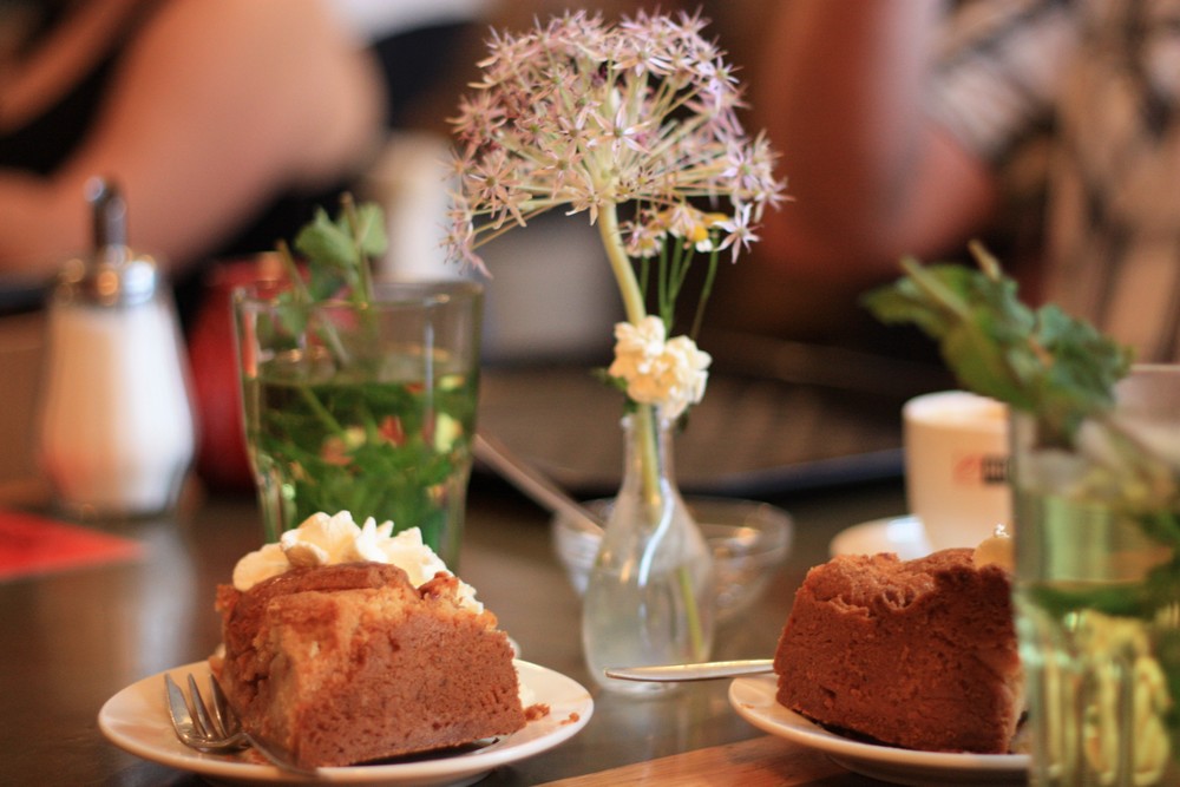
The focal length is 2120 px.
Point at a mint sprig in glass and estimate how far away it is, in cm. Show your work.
Location: (359, 386)
Opposite edges: (323, 212), (394, 528)
Size in pixels = sqrt((394 - 323)^2 + (528 - 212)^2) = 324 px
Physical size ≈ 12.8 cm
Distance = focal length * physical size / size in pixels = 2120 * 12.8 / 324 = 83.8 cm
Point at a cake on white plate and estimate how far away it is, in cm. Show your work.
Location: (361, 647)
Opposite edges: (217, 604), (543, 708)
Size in pixels = sqrt((543 - 217)^2 + (708 - 604)^2) = 342 px
Physical size ≈ 11.2 cm
Distance = focal length * physical size / size in pixels = 2120 * 11.2 / 342 = 69.4 cm
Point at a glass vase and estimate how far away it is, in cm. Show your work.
Location: (648, 569)
Opposite edges: (643, 692), (653, 411)
Size in pixels = sqrt((653 - 643)^2 + (692 - 411)^2) = 281 px
Physical size ≈ 10.8 cm
Distance = focal length * physical size / size in pixels = 2120 * 10.8 / 281 = 81.5 cm
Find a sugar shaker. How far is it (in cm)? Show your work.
Location: (115, 379)
Opposite edges: (105, 181), (119, 516)
Size in pixels = sqrt((119 - 105)^2 + (516 - 181)^2) = 335 px
Physical size ≈ 18.0 cm
Distance = focal length * physical size / size in pixels = 2120 * 18.0 / 335 = 113.9 cm
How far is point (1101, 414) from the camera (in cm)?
59.4
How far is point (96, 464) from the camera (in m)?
1.137
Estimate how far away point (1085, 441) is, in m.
0.597
